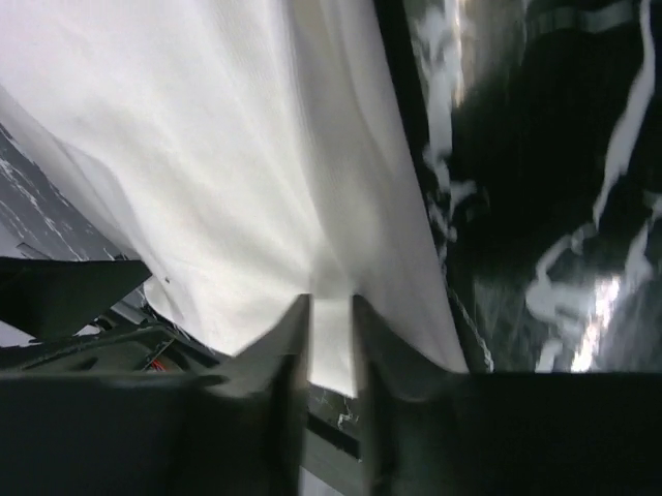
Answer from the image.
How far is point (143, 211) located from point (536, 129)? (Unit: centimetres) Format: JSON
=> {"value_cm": 18.1}
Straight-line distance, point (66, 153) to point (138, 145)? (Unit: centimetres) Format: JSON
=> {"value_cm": 8.8}
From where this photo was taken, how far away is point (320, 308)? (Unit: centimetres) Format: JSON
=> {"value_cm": 16.2}
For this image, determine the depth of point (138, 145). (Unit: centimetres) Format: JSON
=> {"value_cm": 17.3}
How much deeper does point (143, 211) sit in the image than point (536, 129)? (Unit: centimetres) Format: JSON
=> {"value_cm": 11.9}
